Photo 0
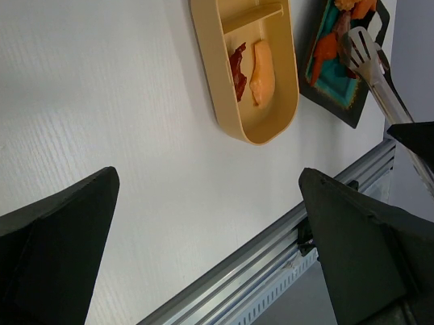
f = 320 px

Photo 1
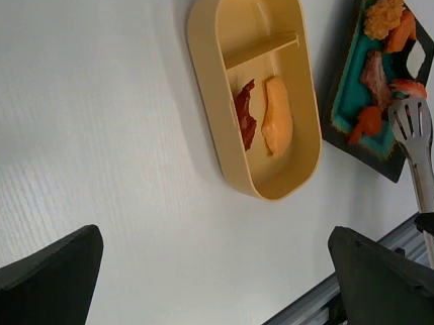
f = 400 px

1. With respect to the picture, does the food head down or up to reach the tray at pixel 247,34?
up
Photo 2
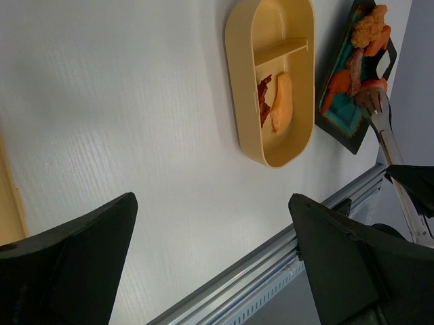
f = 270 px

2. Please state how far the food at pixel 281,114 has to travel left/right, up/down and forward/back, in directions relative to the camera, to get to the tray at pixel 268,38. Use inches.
left by 0.9, up by 3.1 and back by 1.7
